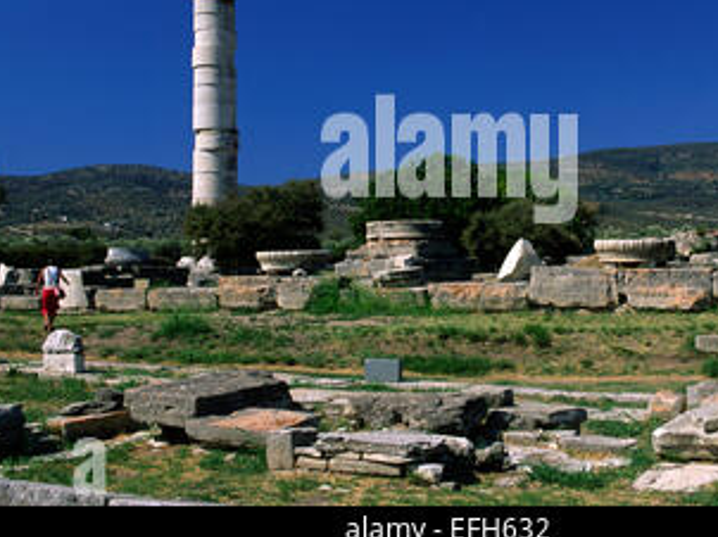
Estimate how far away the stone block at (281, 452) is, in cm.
765.2
